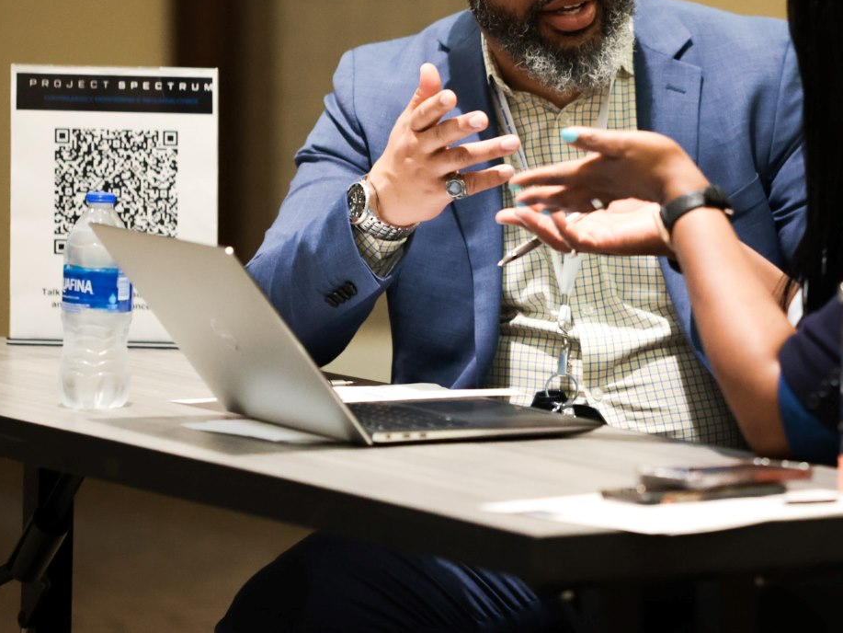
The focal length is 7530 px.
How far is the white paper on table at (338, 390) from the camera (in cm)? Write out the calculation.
Edge pixels: (175, 399), (514, 388)
True size ≈ 31.4 cm
Apparent size = sqrt((514 - 175)^2 + (399 - 388)^2) = 339 px
Distance = focal length * true size / apparent size = 7530 * 31.4 / 339 = 697.5 cm
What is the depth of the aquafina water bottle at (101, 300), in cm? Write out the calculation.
Edge pixels: (100, 191), (94, 410)
True size ≈ 20.3 cm
Apparent size = sqrt((100 - 94)^2 + (410 - 191)^2) = 219 px
Distance = focal length * true size / apparent size = 7530 * 20.3 / 219 = 698.0 cm
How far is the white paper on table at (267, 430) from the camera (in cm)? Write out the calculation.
Edge pixels: (200, 421), (328, 441)
True size ≈ 11.7 cm
Apparent size = sqrt((328 - 200)^2 + (441 - 421)^2) = 130 px
Distance = focal length * true size / apparent size = 7530 * 11.7 / 130 = 677.7 cm
